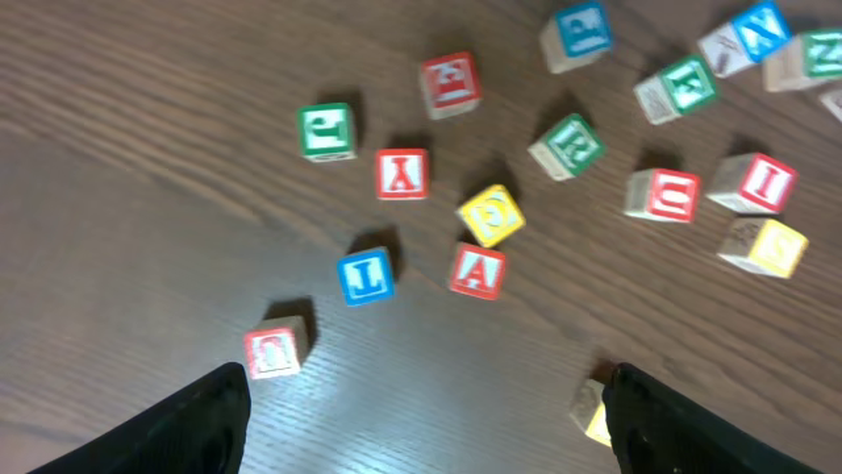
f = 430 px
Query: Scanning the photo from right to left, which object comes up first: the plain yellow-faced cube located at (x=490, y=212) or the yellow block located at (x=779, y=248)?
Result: the yellow block
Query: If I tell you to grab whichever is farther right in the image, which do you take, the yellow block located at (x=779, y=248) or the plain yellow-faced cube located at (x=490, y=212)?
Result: the yellow block
